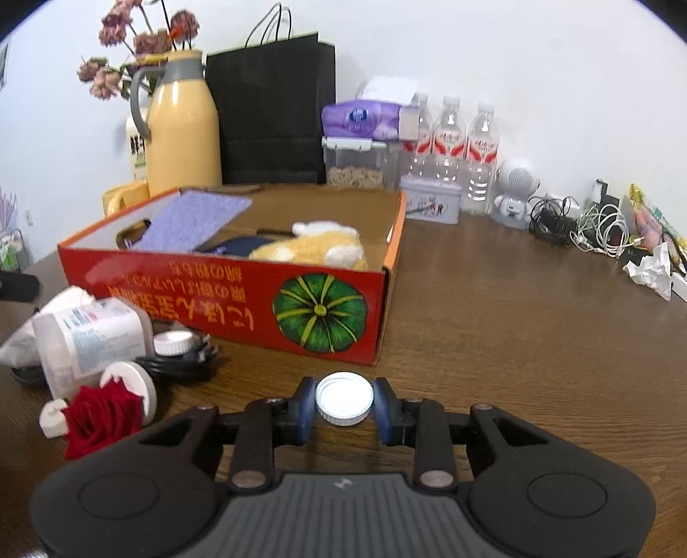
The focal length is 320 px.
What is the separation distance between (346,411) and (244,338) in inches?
4.58

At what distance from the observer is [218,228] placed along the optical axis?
0.30m

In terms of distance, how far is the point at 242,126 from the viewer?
0.51 meters

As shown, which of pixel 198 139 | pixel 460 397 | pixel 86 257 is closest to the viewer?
pixel 460 397

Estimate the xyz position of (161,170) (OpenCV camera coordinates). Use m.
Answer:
(-0.304, -0.232, 0.430)

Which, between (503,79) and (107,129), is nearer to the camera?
(503,79)

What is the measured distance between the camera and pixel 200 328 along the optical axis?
22.5cm

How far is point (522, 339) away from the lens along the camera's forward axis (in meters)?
0.24

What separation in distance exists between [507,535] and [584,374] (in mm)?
236

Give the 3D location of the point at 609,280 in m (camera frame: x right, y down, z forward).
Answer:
(0.401, -0.046, 0.360)

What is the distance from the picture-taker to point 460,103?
48.6cm

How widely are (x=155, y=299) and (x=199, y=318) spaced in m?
0.04

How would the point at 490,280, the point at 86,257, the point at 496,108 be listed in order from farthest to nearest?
the point at 496,108, the point at 490,280, the point at 86,257

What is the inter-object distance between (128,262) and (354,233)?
0.21 m

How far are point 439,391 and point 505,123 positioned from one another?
56.5 centimetres

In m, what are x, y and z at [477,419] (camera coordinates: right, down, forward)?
(0.038, 0.031, 0.082)

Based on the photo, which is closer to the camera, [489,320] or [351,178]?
[489,320]

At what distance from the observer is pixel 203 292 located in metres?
0.20

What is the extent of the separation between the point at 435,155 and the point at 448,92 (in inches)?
5.56

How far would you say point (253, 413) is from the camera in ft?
0.28

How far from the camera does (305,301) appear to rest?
190 millimetres

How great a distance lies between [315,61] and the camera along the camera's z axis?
1.345ft
